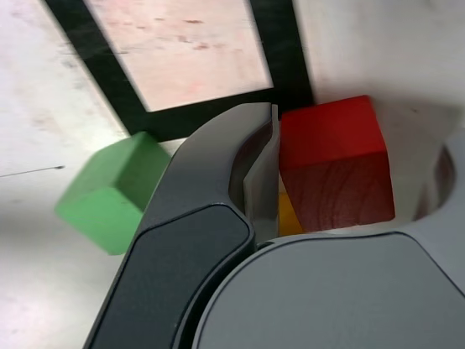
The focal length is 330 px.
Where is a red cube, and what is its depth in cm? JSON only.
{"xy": [336, 164], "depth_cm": 12.0}
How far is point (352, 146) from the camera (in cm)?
12.1
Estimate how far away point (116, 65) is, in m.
0.14
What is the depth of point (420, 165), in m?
0.16
